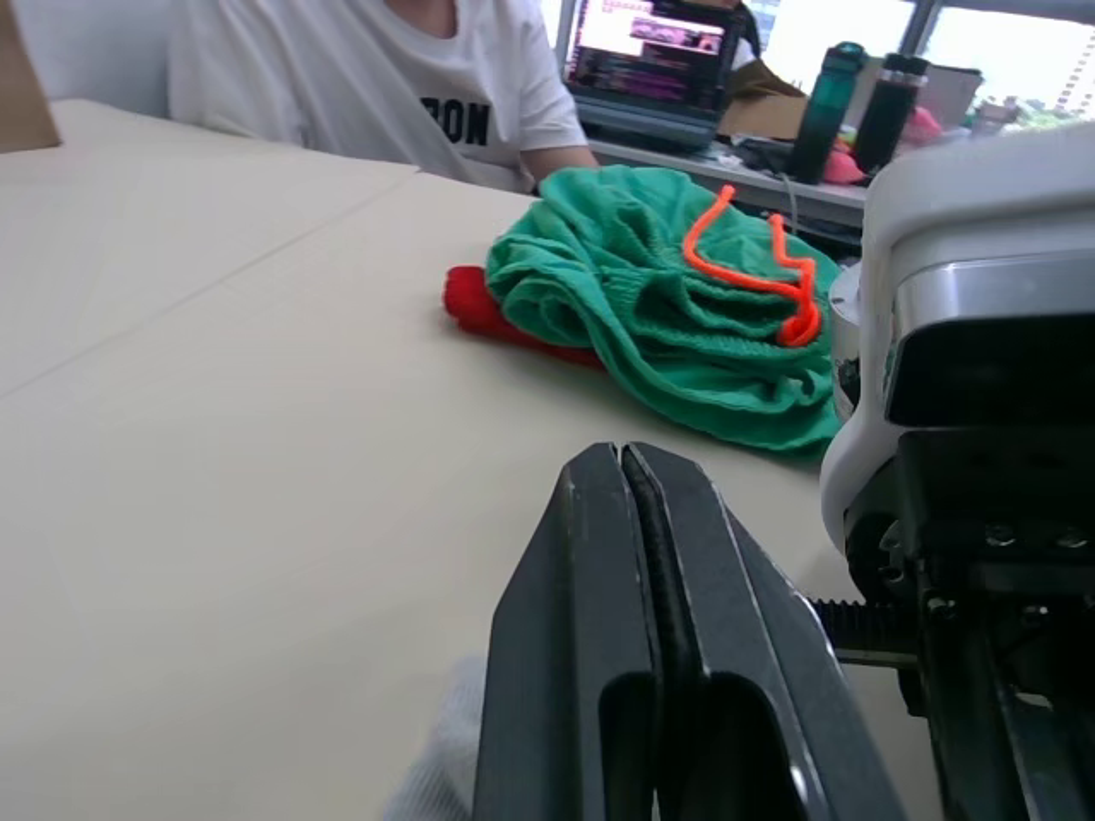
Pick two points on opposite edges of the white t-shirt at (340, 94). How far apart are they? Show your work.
True size ~ 48.6 cm
Edge pixels: (170, 94), (568, 94)
Size in the image = 568 - 170 = 398 px
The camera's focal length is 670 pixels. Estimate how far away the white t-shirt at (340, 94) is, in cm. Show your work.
Depth = focal length * true size / size in the image = 670 * 48.6 / 398 = 81.8 cm
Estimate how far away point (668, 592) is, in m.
0.065
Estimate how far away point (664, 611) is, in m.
0.063
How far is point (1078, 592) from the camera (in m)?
0.102
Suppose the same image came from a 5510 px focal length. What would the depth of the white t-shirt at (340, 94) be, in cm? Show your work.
Depth = focal length * true size / size in the image = 5510 * 48.6 / 398 = 672.8 cm
